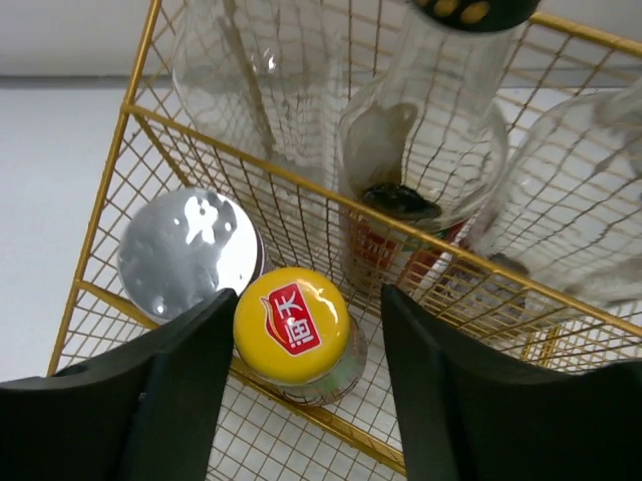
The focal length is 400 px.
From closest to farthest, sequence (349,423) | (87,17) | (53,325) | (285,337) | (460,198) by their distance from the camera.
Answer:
(285,337) → (460,198) → (349,423) → (53,325) → (87,17)

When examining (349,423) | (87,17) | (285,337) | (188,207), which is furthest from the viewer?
(87,17)

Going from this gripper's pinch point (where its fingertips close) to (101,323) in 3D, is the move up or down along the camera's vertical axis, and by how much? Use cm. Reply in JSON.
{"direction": "down", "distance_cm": 5.1}

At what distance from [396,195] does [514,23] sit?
0.248 feet

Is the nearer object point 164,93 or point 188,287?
point 188,287

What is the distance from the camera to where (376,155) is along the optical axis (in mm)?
149

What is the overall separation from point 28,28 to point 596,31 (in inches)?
19.42

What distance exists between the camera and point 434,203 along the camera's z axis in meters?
0.147

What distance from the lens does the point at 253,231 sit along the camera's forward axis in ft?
0.524

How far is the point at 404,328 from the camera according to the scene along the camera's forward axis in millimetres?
106

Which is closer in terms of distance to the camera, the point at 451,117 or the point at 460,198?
the point at 451,117

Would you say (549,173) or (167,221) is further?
(167,221)

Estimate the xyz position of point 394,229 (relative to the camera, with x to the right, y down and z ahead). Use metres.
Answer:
(0.028, -0.005, 0.157)

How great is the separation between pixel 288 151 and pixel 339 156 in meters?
0.023

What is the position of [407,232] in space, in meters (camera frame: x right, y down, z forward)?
(0.031, -0.004, 0.144)

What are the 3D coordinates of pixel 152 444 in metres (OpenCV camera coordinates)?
(-0.033, 0.039, 0.075)

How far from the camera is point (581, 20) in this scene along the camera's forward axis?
36.7cm

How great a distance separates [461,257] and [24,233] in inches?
16.24

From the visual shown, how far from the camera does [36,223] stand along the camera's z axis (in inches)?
14.96

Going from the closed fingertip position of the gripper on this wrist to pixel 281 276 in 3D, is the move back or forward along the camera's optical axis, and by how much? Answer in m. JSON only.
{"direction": "back", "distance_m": 0.034}

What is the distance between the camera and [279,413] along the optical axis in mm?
311

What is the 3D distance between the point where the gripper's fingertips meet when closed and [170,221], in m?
0.065

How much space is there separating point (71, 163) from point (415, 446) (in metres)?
0.434

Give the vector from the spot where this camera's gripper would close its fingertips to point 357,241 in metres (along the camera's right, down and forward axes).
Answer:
(0.021, -0.020, 0.037)

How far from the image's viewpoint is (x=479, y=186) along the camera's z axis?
0.139 meters

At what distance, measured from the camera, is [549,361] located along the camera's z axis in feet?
0.975

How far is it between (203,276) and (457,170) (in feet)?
0.335
